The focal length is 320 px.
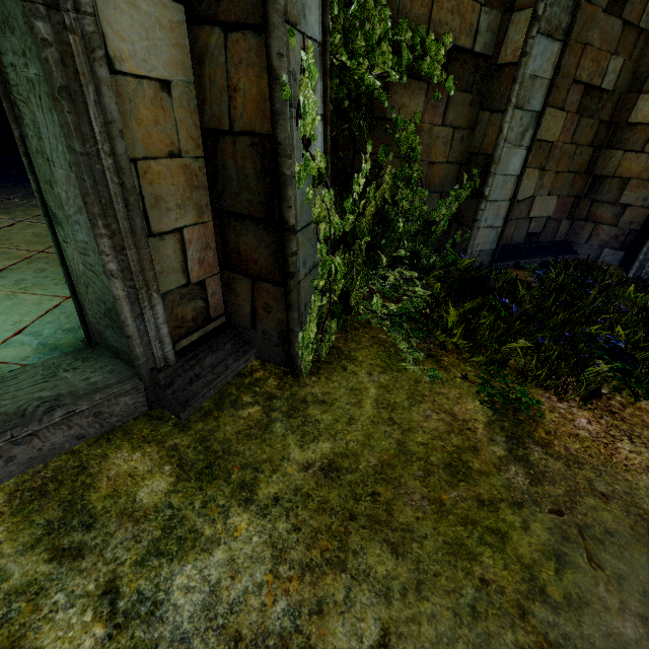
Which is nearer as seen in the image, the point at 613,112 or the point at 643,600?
the point at 643,600

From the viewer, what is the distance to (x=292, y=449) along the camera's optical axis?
7.70 feet

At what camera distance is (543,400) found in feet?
9.57

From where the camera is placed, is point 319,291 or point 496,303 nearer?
point 319,291

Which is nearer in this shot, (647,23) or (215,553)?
(215,553)

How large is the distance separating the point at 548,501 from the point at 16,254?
21.1ft

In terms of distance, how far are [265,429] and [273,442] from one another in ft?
0.45

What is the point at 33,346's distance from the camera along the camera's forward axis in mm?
2932

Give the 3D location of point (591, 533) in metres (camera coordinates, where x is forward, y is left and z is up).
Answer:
(1.95, -1.60, -1.26)

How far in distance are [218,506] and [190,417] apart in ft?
2.57

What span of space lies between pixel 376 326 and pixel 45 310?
3.49 m

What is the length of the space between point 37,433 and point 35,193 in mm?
1499

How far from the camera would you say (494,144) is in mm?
4473

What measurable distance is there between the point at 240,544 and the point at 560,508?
6.50 ft

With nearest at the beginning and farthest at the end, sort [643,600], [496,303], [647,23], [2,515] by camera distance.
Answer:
[643,600]
[2,515]
[496,303]
[647,23]

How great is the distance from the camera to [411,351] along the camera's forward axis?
10.5 feet

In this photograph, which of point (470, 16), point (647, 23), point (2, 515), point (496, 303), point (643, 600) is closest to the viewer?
point (643, 600)

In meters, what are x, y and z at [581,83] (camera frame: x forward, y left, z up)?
(5.29, -4.19, 3.92)

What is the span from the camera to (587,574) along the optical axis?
5.77ft

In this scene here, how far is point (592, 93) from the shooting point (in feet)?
18.0

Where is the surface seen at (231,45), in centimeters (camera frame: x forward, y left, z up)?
(196, 56, 169)

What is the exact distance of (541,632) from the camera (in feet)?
5.01

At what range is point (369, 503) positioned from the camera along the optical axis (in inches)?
80.2
